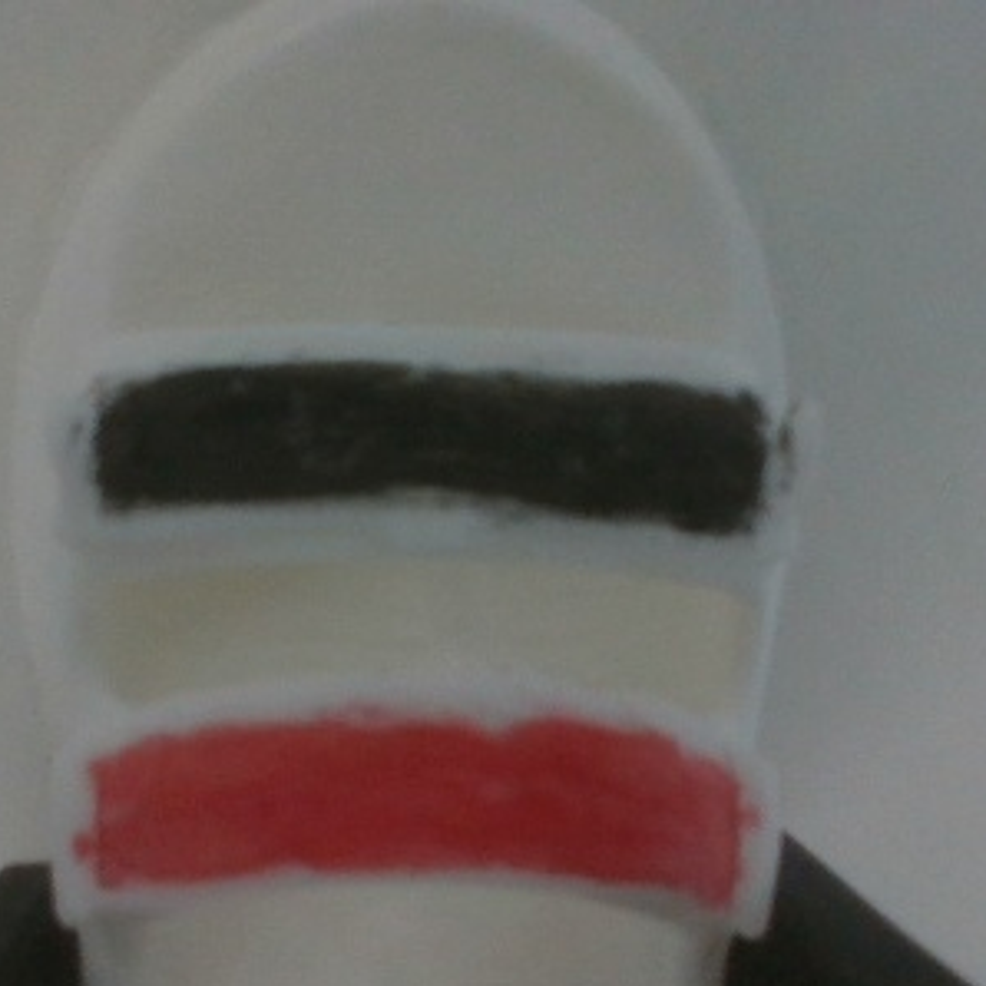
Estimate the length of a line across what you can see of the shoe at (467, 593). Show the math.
Real size ≈ 6.2 cm
Edges: (21, 593), (775, 593)
Size in the image = 775 - 21 = 754 px
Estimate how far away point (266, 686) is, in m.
0.085
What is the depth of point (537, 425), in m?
0.085
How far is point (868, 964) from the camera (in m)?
0.095
